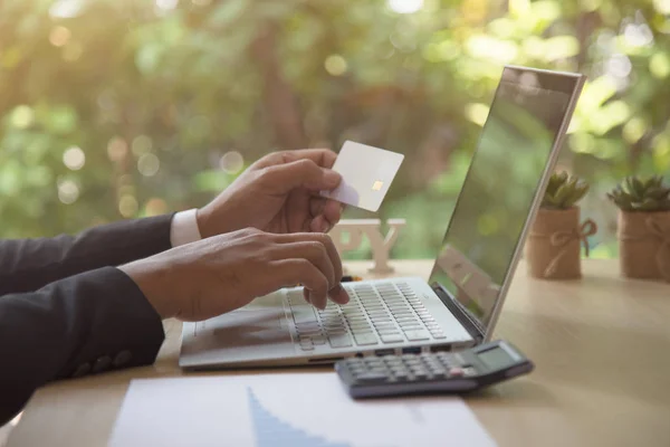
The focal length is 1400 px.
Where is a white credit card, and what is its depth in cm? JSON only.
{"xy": [364, 174], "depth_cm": 127.0}
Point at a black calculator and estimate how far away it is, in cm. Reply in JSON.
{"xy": [433, 371], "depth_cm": 96.6}
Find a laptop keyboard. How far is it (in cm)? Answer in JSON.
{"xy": [364, 317], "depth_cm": 110.0}
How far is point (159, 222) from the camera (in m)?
1.293
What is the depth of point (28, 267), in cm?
124.6
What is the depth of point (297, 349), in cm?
103.3
